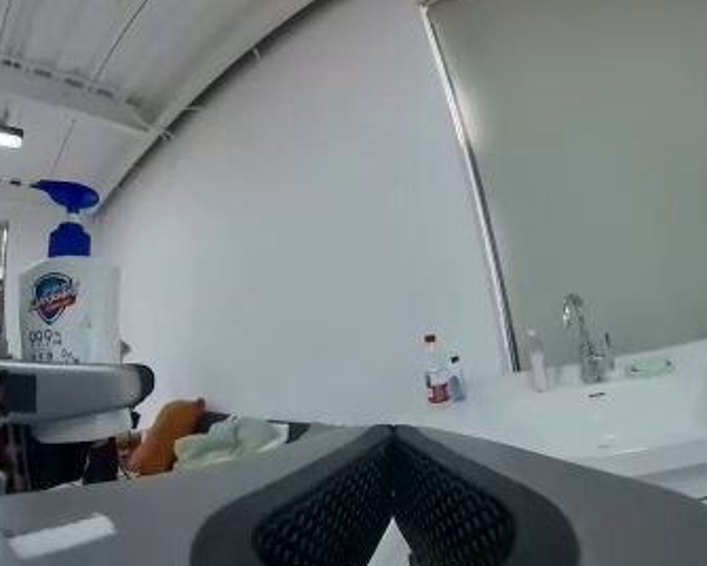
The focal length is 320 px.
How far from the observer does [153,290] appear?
2.257 meters

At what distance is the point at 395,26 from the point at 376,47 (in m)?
0.130

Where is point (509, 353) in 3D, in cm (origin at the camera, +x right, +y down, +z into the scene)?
(55.8, 26.3, 105.6)

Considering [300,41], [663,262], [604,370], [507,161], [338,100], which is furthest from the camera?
[300,41]

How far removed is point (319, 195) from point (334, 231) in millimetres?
185

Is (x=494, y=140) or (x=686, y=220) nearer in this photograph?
(x=686, y=220)

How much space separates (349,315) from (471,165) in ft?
2.462

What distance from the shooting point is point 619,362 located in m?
0.709

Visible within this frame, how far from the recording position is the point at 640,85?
74.5 centimetres

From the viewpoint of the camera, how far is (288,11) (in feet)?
4.504

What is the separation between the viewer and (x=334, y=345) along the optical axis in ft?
4.228

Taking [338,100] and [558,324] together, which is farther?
[338,100]

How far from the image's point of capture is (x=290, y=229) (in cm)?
143.4

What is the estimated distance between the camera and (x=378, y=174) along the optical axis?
1183 mm

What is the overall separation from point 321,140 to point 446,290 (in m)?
0.864

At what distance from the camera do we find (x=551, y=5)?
35.04 inches

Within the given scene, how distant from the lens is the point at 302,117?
4.644 feet

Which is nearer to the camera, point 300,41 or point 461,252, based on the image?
point 461,252

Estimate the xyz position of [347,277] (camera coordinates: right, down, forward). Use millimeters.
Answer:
(-26, -20, 1256)

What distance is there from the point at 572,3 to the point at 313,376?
194.3cm

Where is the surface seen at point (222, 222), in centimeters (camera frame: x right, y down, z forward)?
(-73.9, -33.0, 173.3)

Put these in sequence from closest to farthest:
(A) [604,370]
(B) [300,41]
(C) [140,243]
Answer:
(A) [604,370] → (B) [300,41] → (C) [140,243]

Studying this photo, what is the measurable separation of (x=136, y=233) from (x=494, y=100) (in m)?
2.836
